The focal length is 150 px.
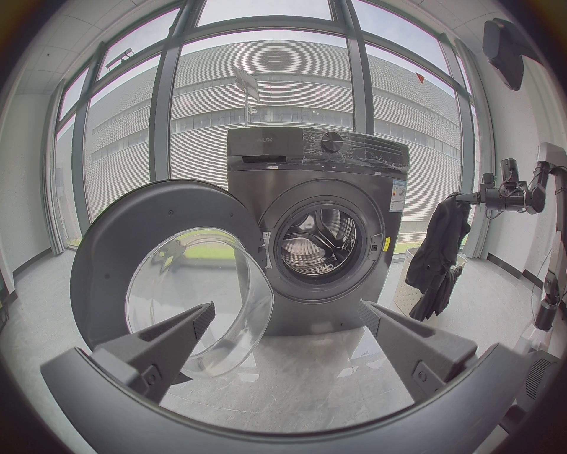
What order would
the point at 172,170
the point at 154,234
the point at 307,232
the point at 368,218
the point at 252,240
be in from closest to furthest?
the point at 154,234, the point at 252,240, the point at 368,218, the point at 307,232, the point at 172,170

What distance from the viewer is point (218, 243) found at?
0.296 metres

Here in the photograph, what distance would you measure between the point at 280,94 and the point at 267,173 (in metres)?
0.937

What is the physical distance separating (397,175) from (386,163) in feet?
0.218

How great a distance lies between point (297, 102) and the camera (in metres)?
0.911

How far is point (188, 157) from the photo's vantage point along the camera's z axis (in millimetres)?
998

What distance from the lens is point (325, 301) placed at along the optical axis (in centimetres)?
56.5

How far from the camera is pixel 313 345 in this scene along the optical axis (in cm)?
58.9

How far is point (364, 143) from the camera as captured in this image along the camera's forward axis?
0.393 meters

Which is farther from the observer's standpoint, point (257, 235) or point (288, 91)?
point (288, 91)

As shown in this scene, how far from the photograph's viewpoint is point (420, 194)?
1132mm

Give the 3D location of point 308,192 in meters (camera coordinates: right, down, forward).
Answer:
(0.073, -0.101, 0.442)

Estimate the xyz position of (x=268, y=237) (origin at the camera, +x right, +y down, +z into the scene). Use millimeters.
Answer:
(-46, 33, 481)

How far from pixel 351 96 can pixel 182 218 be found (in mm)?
1384

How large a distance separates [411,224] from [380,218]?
1.180m

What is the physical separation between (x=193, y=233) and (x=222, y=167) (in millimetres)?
953

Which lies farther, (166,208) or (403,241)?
(403,241)

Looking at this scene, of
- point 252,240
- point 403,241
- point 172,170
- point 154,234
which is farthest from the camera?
point 403,241

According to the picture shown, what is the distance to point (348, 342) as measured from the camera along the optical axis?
0.584m

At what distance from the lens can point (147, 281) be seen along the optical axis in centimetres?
17.6

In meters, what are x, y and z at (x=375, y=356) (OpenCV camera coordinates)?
(0.412, 0.578, 0.491)

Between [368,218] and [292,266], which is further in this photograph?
[292,266]

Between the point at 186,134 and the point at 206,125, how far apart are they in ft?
0.598
